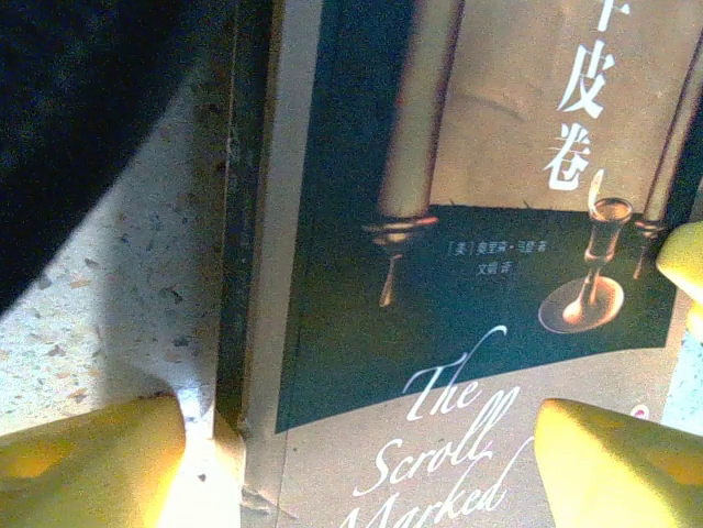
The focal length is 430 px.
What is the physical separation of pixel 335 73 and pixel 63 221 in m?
0.05

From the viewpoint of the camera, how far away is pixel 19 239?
7.1 cm

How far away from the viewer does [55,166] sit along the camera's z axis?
0.07m

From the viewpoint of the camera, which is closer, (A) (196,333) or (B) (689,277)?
(A) (196,333)

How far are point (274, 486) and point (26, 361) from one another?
54mm

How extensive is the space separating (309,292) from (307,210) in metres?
0.01

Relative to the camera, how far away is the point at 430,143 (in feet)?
0.27

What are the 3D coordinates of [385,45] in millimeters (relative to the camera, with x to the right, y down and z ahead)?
(6, -37, 72)

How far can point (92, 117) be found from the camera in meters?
0.07

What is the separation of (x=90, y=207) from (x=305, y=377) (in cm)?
5.0

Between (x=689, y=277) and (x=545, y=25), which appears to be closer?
(x=545, y=25)

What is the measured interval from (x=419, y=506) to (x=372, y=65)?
122 millimetres

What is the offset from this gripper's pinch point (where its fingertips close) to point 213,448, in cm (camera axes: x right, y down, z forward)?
(-3.3, 0.8, 0.4)

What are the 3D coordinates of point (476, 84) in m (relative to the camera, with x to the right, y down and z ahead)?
(0.024, -0.034, 0.082)

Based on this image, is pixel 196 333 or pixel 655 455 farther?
pixel 196 333

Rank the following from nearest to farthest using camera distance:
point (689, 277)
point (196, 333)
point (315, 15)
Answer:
point (315, 15) → point (196, 333) → point (689, 277)

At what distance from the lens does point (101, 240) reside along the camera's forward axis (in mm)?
76

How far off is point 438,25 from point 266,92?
0.03m

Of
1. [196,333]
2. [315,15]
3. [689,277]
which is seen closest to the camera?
[315,15]

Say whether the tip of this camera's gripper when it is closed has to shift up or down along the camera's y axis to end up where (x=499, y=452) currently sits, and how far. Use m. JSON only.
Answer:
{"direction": "down", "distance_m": 0.028}

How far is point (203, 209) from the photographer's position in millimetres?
82

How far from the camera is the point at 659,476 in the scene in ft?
0.20

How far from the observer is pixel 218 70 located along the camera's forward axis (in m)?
0.08

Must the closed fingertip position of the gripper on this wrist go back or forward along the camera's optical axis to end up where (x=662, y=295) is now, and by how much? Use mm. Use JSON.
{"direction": "forward", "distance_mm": 44}

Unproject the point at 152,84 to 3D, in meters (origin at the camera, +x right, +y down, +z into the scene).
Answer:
(-0.034, -0.031, 0.073)

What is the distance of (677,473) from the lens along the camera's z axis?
0.07 metres

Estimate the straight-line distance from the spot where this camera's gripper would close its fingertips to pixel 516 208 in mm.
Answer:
59
